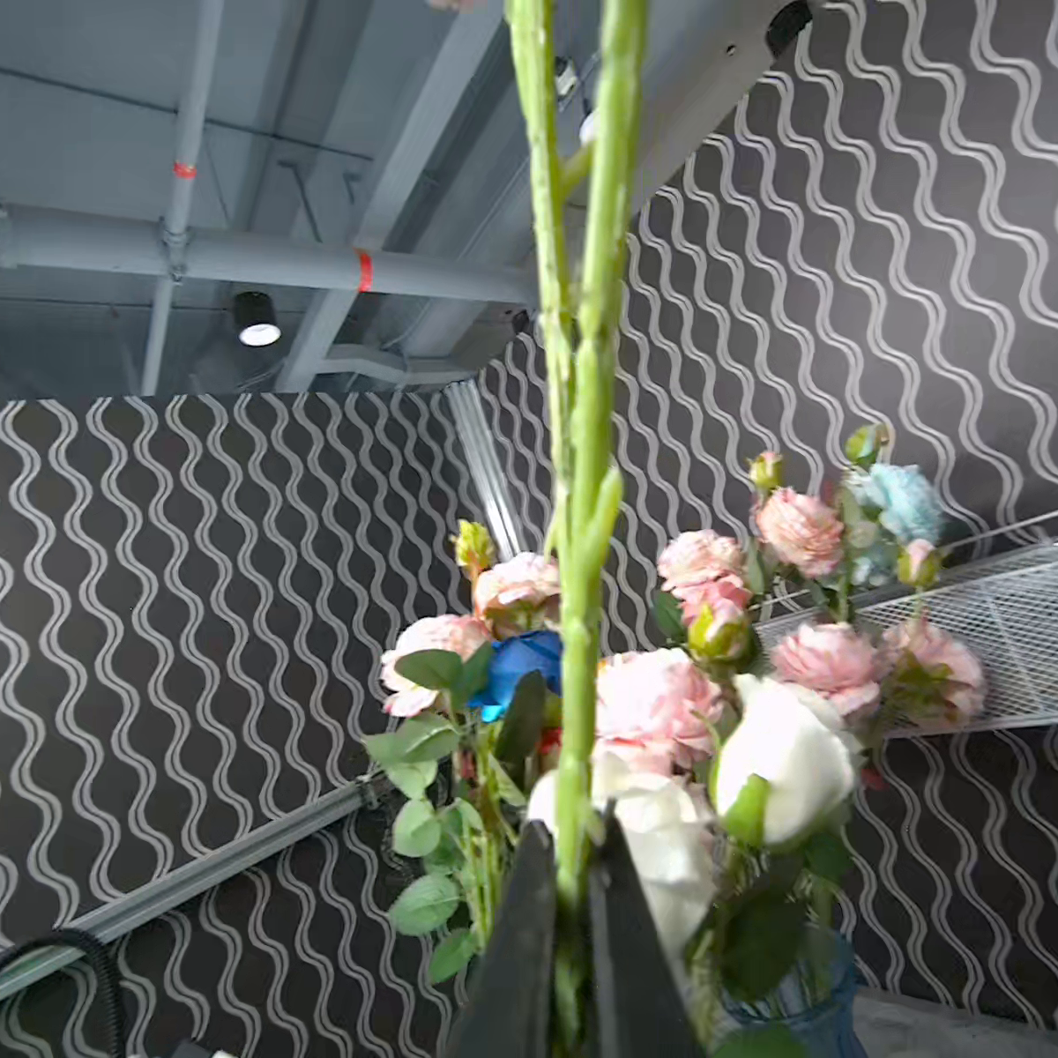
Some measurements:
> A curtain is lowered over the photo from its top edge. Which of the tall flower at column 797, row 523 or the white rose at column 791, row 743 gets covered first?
the tall flower
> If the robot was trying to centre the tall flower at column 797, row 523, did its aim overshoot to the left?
yes
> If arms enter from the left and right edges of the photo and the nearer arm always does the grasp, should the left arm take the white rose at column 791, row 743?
no
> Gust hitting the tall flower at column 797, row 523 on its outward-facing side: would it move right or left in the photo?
left
